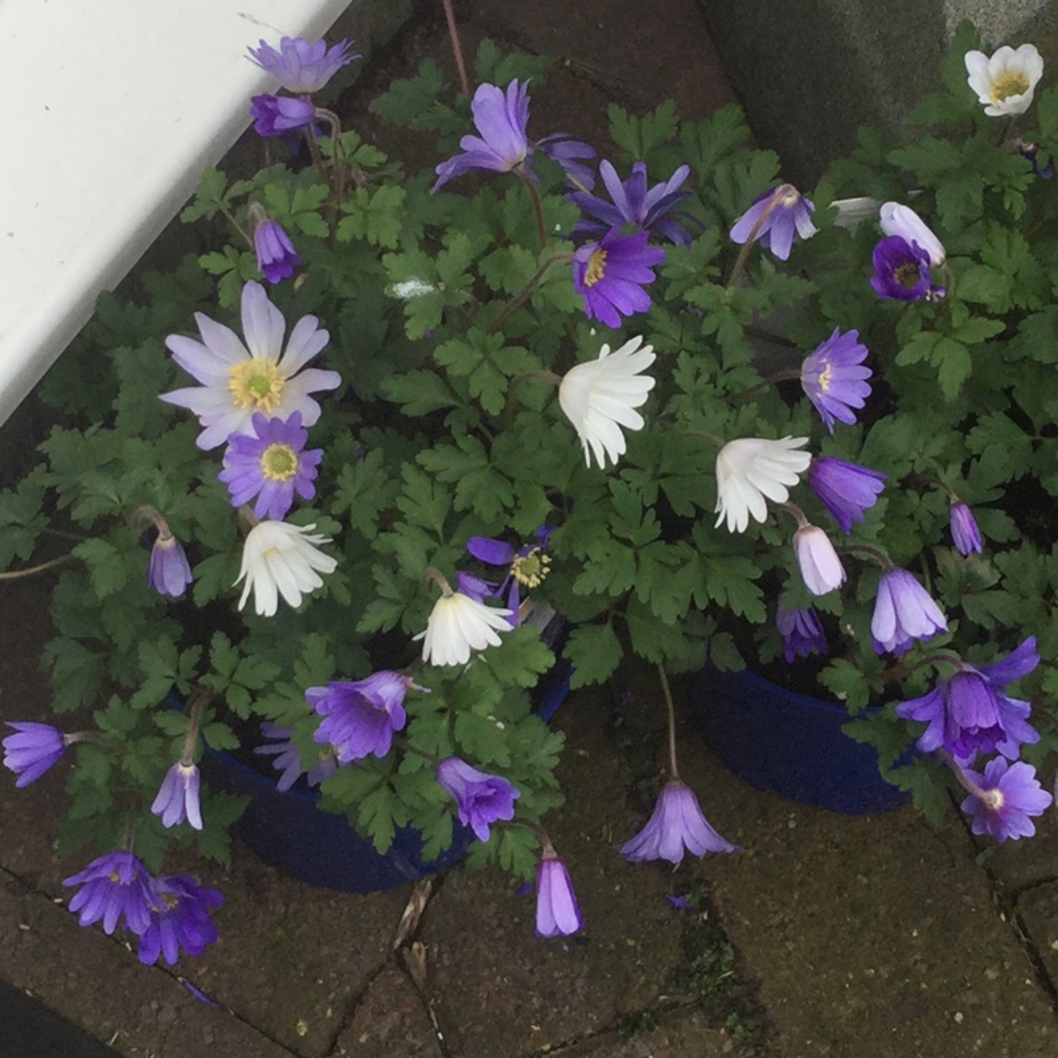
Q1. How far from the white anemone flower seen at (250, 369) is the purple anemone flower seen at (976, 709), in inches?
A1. ~11.1 inches

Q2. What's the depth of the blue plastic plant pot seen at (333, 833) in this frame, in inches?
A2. About 30.2 inches.

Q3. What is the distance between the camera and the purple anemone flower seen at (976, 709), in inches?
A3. Its depth is about 24.5 inches.

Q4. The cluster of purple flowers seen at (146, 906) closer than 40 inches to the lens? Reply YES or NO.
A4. YES.

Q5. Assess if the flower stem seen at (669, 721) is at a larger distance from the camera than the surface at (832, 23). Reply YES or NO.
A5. NO.

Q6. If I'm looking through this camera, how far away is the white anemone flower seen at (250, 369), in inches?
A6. I'd say 25.6 inches.

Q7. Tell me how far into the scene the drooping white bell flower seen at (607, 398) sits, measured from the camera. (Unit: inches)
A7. 23.3 inches from the camera.

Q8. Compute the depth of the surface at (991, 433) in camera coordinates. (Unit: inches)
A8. Estimated at 27.8 inches.

